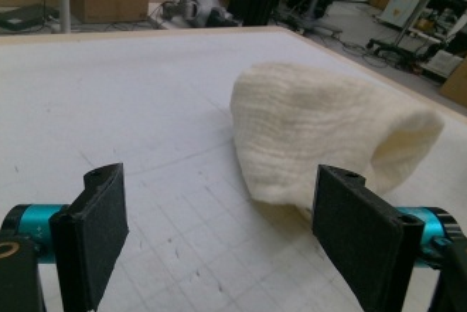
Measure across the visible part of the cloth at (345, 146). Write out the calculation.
Physical size ≈ 13.9 cm
Endpoints: (233, 123), (419, 161)
Size in pixels = sqrt((419 - 233)^2 + (161 - 123)^2) = 190 px
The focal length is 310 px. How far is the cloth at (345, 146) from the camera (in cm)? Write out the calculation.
Distance from the camera = focal length * physical size / size in pixels = 310 * 13.9 / 190 = 22.7 cm
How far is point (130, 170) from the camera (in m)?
0.22
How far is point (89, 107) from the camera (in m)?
0.27
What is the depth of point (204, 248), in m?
0.18
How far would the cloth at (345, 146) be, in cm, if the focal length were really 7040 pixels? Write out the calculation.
Distance from the camera = focal length * physical size / size in pixels = 7040 * 13.9 / 190 = 515.0 cm
